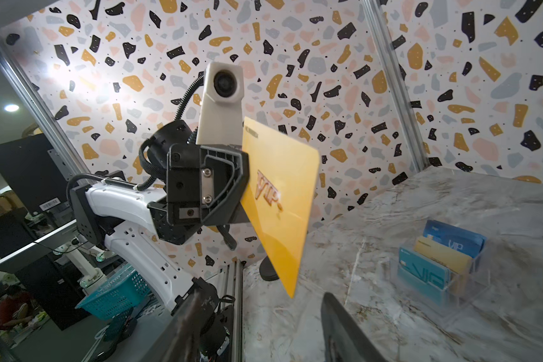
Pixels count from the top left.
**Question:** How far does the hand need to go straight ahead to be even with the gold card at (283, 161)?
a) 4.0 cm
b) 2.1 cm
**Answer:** b

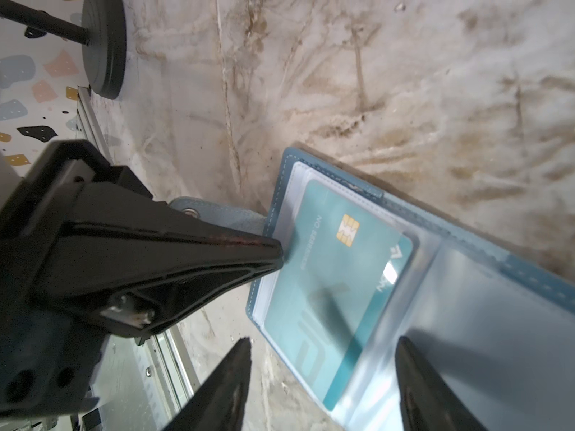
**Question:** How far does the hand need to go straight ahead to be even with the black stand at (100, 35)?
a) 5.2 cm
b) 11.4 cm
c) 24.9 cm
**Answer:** c

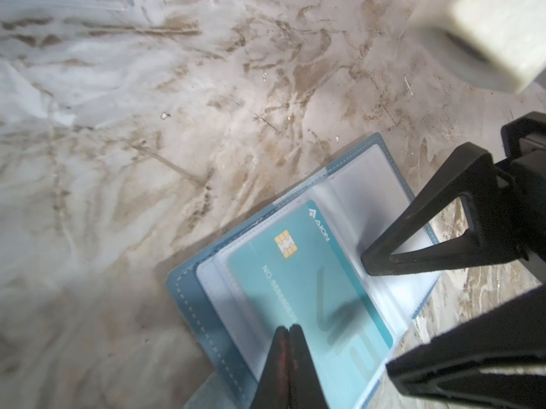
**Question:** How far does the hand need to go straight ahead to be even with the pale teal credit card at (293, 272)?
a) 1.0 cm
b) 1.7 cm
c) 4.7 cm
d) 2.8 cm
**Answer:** d

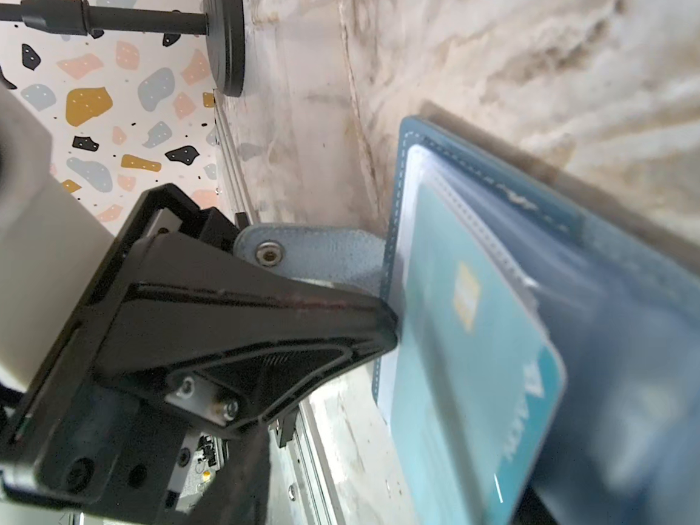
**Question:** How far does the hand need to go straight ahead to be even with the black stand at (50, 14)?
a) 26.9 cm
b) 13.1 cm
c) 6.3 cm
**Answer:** a

